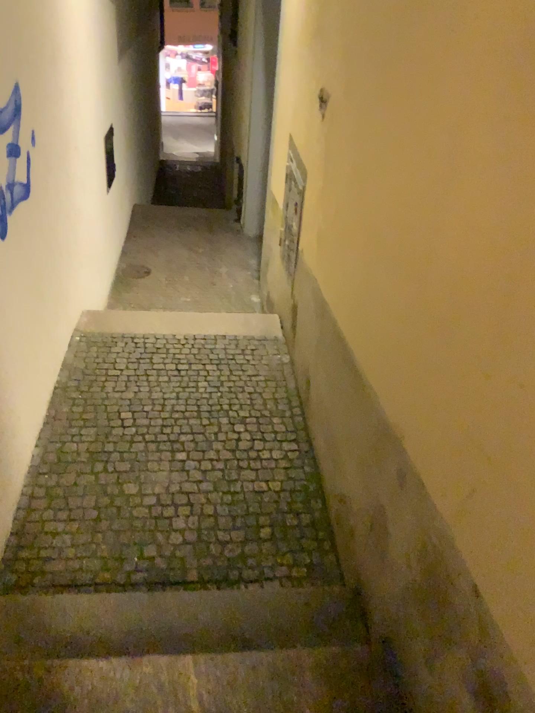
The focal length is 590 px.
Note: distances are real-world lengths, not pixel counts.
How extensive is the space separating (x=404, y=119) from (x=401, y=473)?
1.01 meters

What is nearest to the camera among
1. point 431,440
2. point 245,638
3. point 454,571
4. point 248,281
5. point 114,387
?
point 454,571

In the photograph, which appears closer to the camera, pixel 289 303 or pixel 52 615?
pixel 52 615

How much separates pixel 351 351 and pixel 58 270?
6.05 ft

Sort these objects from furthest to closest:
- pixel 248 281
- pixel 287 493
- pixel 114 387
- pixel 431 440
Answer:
pixel 248 281
pixel 114 387
pixel 287 493
pixel 431 440

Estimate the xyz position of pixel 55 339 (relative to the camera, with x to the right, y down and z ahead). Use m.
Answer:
(-1.13, -0.05, 3.14)

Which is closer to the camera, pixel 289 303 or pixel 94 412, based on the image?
pixel 94 412

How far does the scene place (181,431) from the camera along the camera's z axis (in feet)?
9.96

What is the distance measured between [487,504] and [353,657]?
81 cm

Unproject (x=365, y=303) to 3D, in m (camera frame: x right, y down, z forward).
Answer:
(0.35, -0.16, 2.06)

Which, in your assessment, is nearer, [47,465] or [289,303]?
[47,465]

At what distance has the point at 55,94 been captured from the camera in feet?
10.3

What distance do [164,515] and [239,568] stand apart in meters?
0.46

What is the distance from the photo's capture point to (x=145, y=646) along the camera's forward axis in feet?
5.90

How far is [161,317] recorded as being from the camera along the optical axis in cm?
412

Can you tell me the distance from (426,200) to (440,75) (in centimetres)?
29

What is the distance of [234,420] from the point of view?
3.15 m

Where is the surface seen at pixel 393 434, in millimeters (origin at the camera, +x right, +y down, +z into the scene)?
(380, 257, 1764)

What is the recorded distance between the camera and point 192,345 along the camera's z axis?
12.5 ft

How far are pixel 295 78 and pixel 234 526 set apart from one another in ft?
9.46

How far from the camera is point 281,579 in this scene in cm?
215

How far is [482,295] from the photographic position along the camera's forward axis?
3.96 feet

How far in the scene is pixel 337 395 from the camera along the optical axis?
7.89 ft
